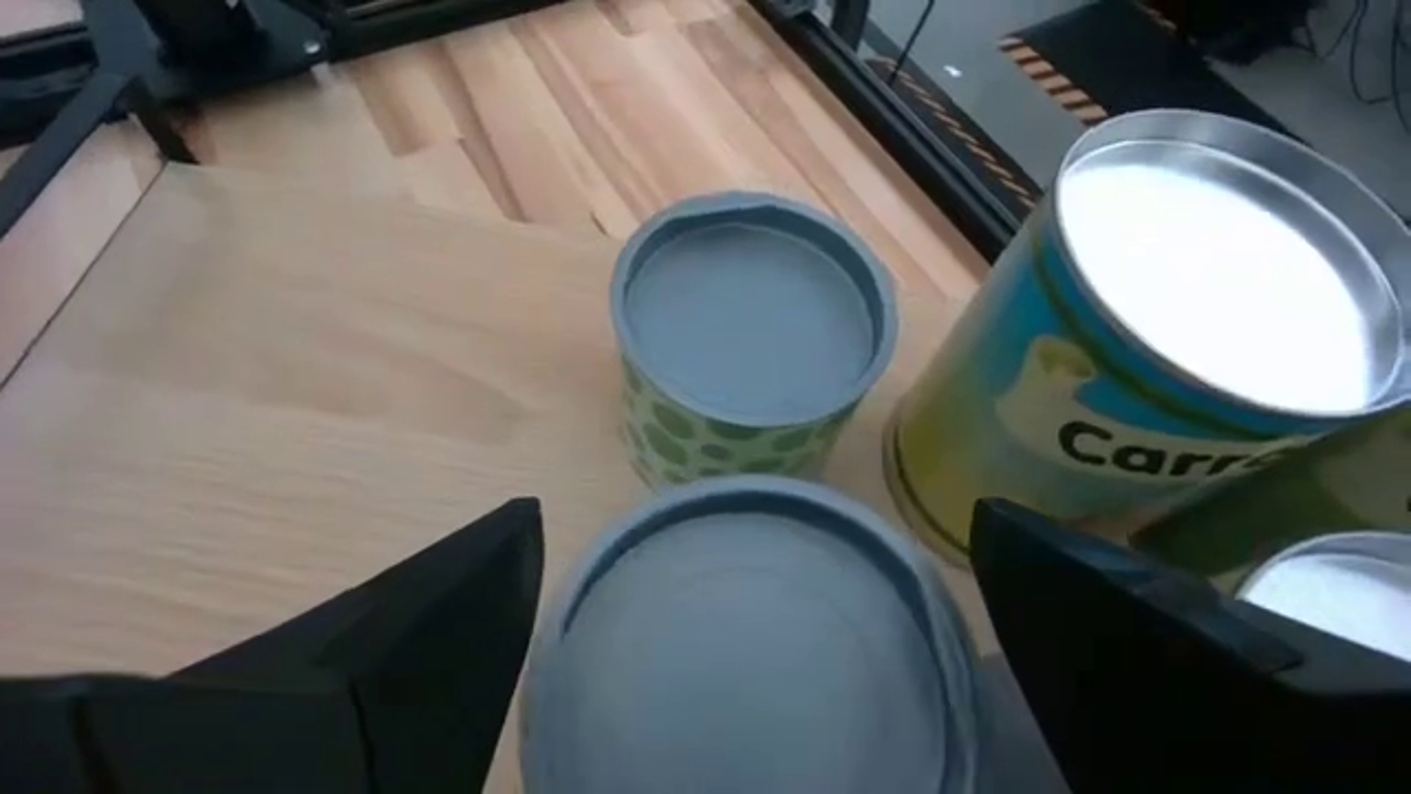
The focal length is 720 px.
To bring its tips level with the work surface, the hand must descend 0.09 m.
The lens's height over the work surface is 0.19 m.
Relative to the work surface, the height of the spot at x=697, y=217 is 0.06 m.
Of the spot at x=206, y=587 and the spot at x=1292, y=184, the spot at x=206, y=587 is lower.
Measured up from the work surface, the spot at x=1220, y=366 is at 0.10 m.
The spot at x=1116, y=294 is 0.10 m above the work surface.
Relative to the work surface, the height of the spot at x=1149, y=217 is 0.10 m.
